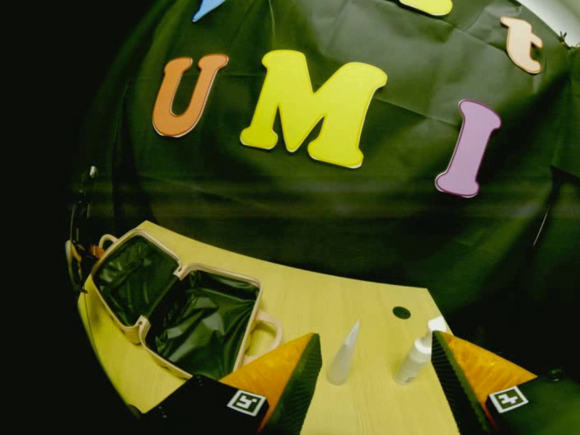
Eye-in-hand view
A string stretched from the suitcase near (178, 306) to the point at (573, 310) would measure 1.29 m.
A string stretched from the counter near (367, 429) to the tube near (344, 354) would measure 0.18 m.
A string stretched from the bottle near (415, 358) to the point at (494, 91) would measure 0.85 m.
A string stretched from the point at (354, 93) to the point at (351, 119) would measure 0.08 m.
